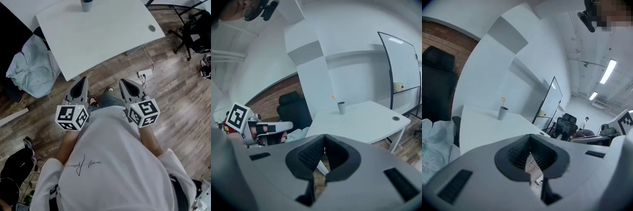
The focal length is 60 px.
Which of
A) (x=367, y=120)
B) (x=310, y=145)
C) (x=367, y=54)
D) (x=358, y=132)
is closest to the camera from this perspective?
(x=310, y=145)

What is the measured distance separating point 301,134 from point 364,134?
0.769 m

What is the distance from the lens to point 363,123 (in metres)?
0.361

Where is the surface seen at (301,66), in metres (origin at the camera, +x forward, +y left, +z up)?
(0.757, 0.208, 0.514)

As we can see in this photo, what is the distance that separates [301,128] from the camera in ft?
3.169

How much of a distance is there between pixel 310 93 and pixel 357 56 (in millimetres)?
918

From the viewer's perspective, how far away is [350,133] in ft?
1.083

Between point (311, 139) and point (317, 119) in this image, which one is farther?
point (317, 119)

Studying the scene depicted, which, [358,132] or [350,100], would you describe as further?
[350,100]

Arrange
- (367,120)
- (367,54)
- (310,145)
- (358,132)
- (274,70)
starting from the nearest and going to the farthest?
(310,145) → (358,132) → (367,120) → (367,54) → (274,70)

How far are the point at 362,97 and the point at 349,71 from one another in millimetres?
449

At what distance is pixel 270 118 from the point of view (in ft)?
4.546

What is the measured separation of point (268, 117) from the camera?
1.469m

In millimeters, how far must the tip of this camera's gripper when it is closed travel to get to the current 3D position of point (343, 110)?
532

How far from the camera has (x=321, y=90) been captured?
793 millimetres

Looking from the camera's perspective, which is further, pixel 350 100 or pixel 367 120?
pixel 350 100

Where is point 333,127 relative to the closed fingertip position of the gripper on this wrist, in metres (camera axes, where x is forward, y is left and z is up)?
(0.351, -0.123, -0.120)

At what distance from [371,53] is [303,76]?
1.129 m

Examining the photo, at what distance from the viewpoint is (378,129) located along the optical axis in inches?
10.05

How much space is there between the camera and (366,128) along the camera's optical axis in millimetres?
310

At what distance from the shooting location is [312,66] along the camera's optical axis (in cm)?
72.4

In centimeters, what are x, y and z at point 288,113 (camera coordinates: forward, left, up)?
(96.9, 44.6, -12.8)

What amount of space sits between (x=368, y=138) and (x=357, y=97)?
2.548 ft

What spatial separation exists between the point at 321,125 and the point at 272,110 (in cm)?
136.5

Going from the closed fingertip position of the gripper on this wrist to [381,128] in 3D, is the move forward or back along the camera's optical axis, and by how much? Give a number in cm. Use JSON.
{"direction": "forward", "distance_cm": 14.0}

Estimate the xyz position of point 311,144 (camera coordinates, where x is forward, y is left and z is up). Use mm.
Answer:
(69, 7, -48)

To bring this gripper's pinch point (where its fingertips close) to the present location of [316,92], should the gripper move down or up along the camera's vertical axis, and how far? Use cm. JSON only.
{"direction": "up", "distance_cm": 22.4}
